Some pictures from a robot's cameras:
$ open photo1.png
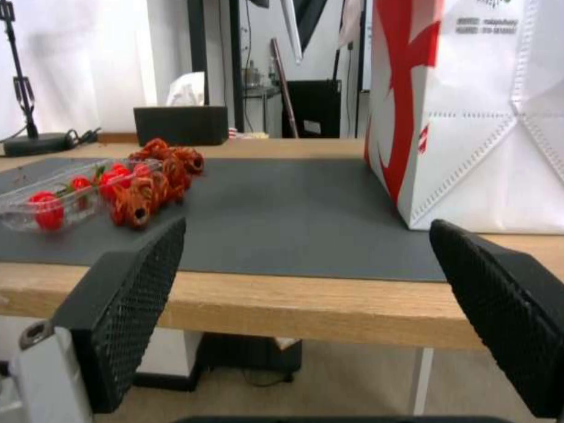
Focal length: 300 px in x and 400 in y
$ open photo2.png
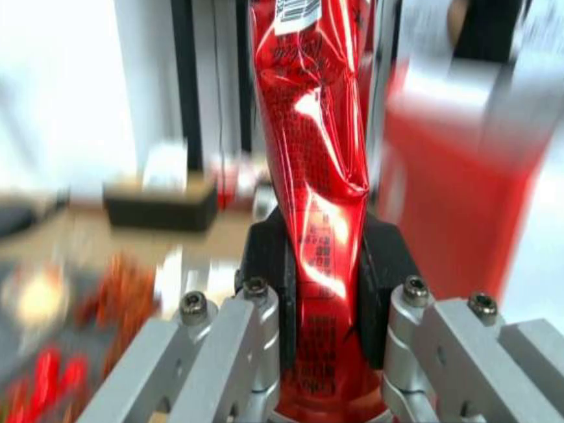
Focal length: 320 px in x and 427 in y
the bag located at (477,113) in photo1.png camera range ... 29 cm
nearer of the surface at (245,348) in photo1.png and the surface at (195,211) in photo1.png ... the surface at (195,211) in photo1.png
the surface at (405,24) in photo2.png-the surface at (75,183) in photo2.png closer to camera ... the surface at (75,183) in photo2.png
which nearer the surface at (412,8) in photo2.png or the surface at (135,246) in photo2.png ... the surface at (135,246) in photo2.png
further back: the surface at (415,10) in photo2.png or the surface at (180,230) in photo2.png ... the surface at (415,10) in photo2.png
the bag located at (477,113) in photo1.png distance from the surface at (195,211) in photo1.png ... 33 cm
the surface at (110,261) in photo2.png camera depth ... 64 cm
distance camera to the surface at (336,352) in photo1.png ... 123 cm
